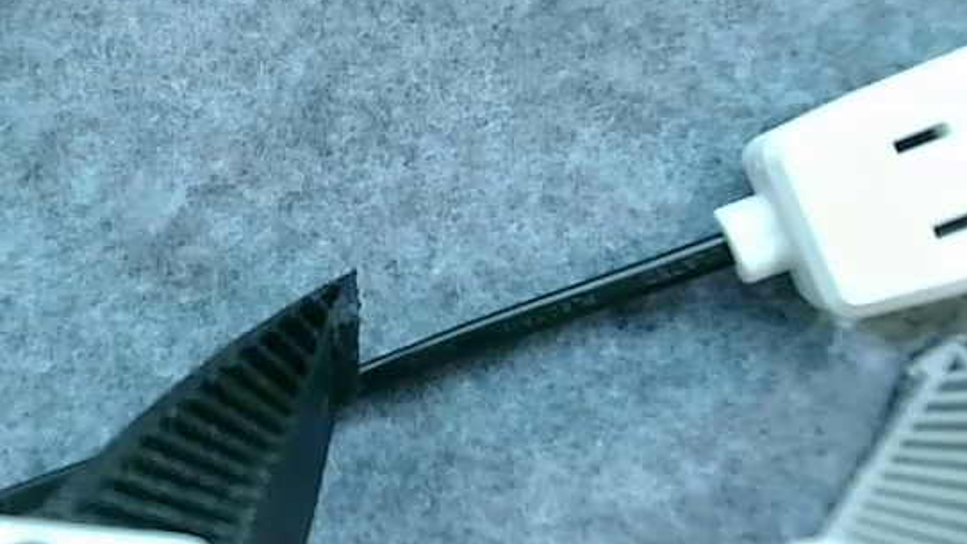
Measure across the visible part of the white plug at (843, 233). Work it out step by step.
Real size ≈ 2.9 cm
Endpoints: (843, 98), (843, 316)
Size in the image = 316 - 98 = 218 px
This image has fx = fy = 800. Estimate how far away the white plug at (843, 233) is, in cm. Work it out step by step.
Distance = focal length · real size / size in the image = 800 · 2.9 / 218 = 10.6 cm
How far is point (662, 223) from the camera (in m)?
0.128
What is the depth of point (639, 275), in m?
0.124
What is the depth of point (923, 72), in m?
0.106
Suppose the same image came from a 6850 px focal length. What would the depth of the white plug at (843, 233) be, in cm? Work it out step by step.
Distance = focal length · real size / size in the image = 6850 · 2.9 / 218 = 91.1 cm
